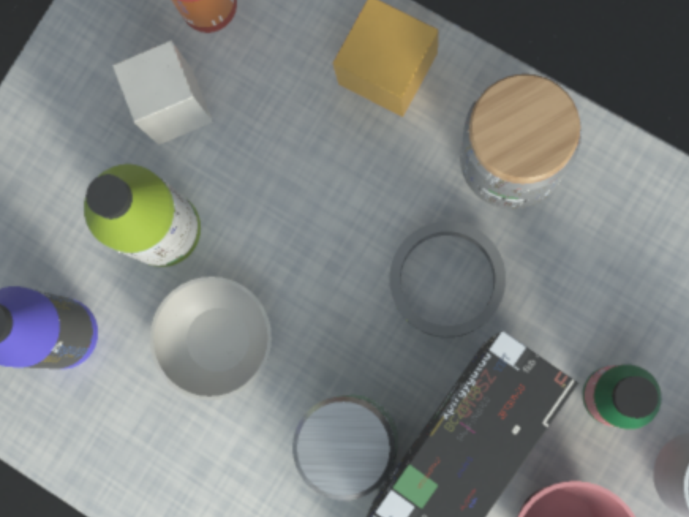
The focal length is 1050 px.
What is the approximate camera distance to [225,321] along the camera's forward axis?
87.3 centimetres

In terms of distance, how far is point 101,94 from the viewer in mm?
909

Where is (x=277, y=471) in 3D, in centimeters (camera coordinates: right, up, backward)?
(-5.5, -17.5, -85.9)

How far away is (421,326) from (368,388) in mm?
70

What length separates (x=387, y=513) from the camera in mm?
649

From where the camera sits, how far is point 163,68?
0.825m

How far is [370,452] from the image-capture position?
0.747 meters

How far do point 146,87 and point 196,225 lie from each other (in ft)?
0.395

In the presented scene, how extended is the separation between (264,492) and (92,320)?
202mm

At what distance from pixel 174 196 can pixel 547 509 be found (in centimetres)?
38.3

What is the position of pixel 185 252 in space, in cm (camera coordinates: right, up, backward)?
(-13.1, 0.5, -86.8)

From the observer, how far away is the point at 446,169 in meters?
0.878

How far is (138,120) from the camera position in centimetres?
82.2

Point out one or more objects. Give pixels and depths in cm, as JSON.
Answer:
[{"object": "can", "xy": [345, 446], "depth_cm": 74.9}, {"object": "box", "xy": [465, 457], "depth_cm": 64.9}, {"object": "bottle", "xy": [32, 329], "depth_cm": 75.8}]

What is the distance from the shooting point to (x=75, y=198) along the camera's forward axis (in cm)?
89.9
